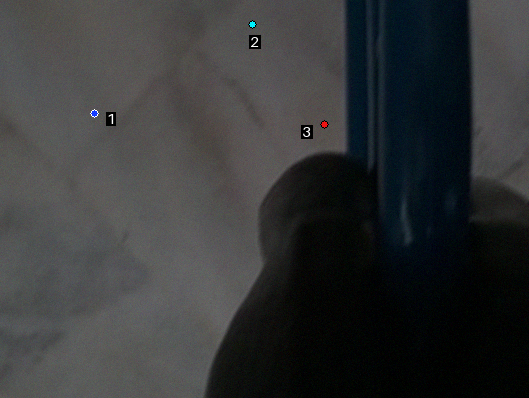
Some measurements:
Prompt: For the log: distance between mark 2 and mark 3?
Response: 114 mm

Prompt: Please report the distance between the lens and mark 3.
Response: 657 mm

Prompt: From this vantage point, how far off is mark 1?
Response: 736 mm

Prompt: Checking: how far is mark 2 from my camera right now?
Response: 653 mm

